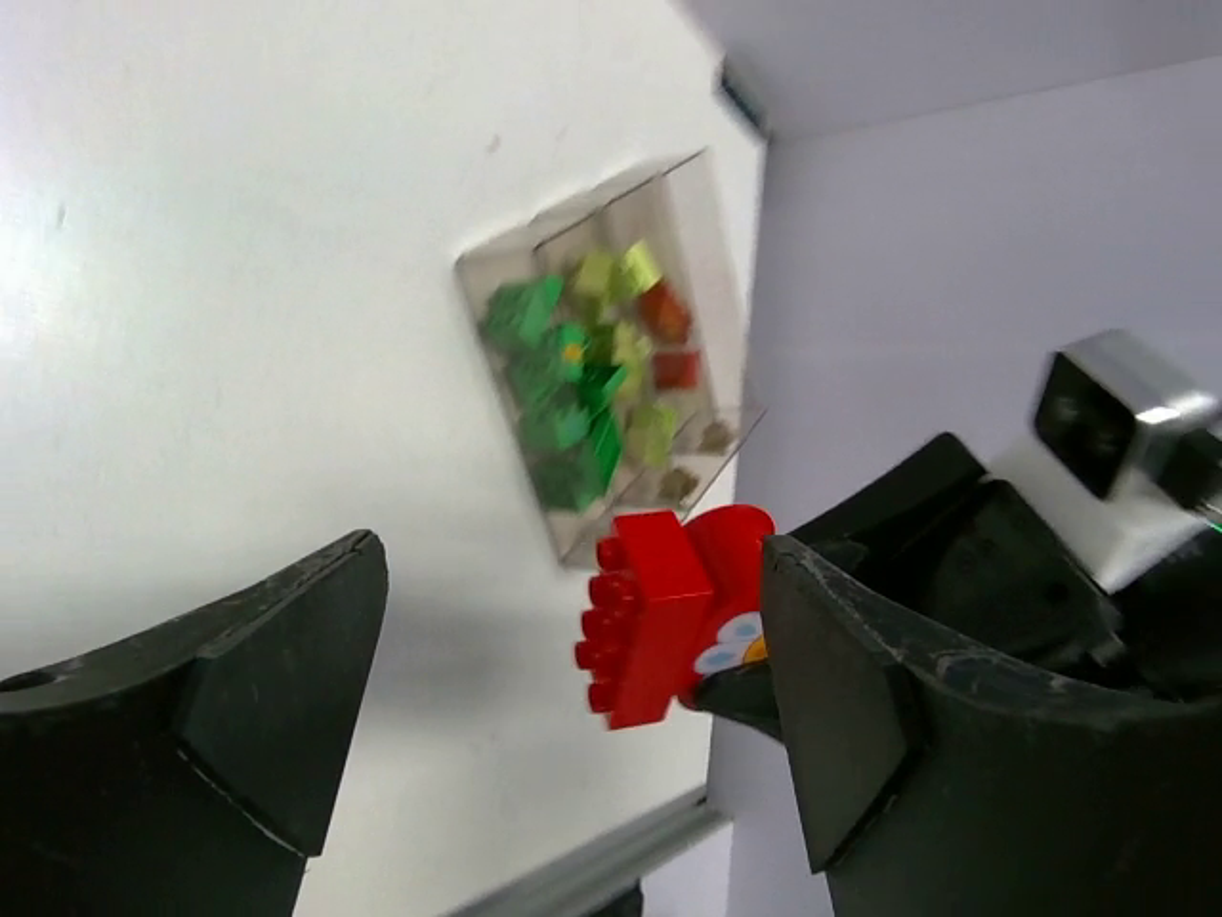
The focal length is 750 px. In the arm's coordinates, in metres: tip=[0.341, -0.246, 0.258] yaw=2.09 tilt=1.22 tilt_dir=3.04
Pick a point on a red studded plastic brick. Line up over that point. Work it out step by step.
Red studded plastic brick: pixel (652, 591)
Spot straight below the gripper: (48, 504)
Gap right in the picture ≈ 0.049 m
Gap up in the picture ≈ -0.017 m
Picture right, in the arm's axes = (cos(yaw), sin(yaw)) = (cos(2.09), sin(2.09)) = (-0.496, 0.868)
Picture up, in the arm's axes = (-sin(yaw), cos(yaw)) = (-0.868, -0.496)
Move = gap right * picture right + gap up * picture up = 0.049 * (-0.496, 0.868) + (-0.017) * (-0.868, -0.496) = (-0.010, 0.051) m
Target = tip + move = (0.341, -0.246) + (-0.010, 0.051) = (0.331, -0.195) m
Distance to move = sqrt((-0.010)^2 + 0.051^2) = 0.052 m
Lined up before the move (within 0.02 m)? 0.052 >= 0.02, so no
